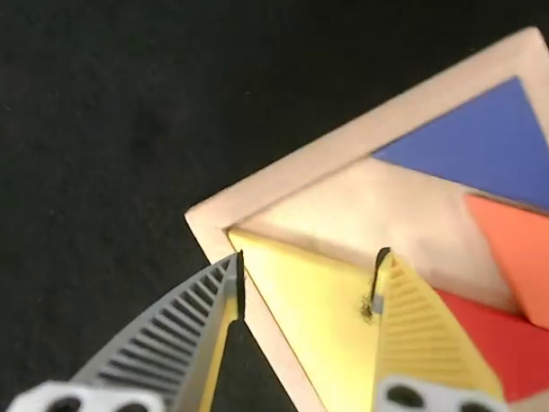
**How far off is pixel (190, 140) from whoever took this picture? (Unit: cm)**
13.3 cm

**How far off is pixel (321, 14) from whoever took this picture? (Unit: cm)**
12.0 cm

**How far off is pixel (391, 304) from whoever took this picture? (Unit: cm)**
10.2 cm

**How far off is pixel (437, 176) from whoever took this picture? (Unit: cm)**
13.0 cm

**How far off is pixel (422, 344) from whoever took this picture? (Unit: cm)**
8.9 cm

